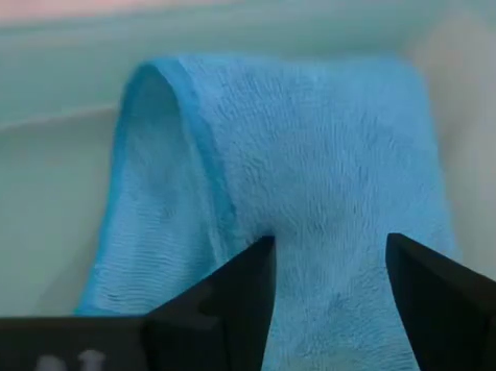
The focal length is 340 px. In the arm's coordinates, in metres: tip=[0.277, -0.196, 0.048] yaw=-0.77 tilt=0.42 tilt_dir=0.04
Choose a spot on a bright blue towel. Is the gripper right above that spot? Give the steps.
Bright blue towel: pixel (270, 146)
Where the gripper would land: (315, 242)
Offset right in the image ≈ -0.018 m
Offset up in the image ≈ 0.033 m
Image right, in the arm's axes = (cos(yaw), sin(yaw)) = (cos(-0.77), sin(-0.77)) = (0.718, -0.696)
Image up, in the arm's axes = (-sin(yaw), cos(yaw)) = (0.696, 0.718)
Move = offset right × image right + offset up × image up = -0.018 × (0.718, -0.696) + 0.033 × (0.696, 0.718) = (0.010, 0.036) m
Goal = tip + move = (0.277, -0.196) + (0.010, 0.036) = (0.287, -0.160) m
Length of the move = √(0.010² + 0.036²) = 0.037 m
Lined up (within 0.02 m)? 0.037 ≥ 0.02, so no
